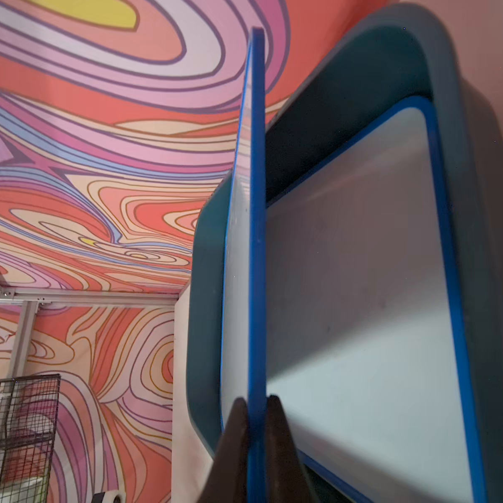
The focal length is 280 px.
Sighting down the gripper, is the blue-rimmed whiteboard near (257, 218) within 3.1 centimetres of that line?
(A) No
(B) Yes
A
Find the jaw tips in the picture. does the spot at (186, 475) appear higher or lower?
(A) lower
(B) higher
A
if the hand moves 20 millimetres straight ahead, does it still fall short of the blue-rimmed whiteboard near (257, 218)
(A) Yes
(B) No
A
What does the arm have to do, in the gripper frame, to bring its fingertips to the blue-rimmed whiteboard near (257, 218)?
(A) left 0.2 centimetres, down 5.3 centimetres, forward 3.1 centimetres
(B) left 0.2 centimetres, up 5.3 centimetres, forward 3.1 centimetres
B
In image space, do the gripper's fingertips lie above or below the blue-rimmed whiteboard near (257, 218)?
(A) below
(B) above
A
